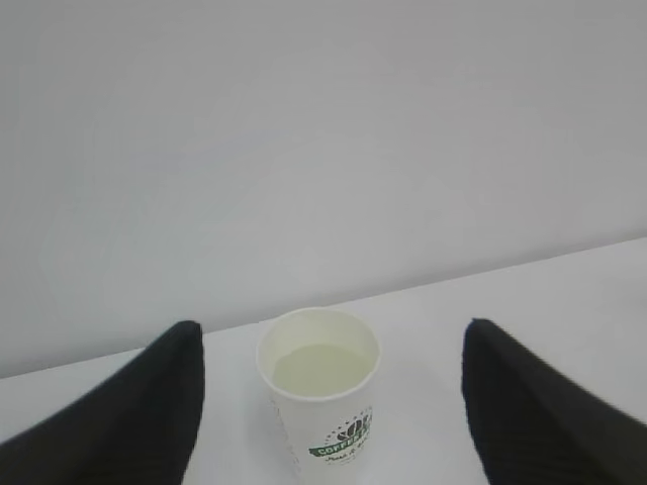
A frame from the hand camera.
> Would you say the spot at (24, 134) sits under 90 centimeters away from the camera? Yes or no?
Yes
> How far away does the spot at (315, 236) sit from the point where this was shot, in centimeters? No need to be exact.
54
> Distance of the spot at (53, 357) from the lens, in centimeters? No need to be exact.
53
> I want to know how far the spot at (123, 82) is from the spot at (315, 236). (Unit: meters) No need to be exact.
0.24
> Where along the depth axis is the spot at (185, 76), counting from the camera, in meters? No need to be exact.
0.42
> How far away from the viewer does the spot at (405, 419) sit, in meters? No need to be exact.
0.42
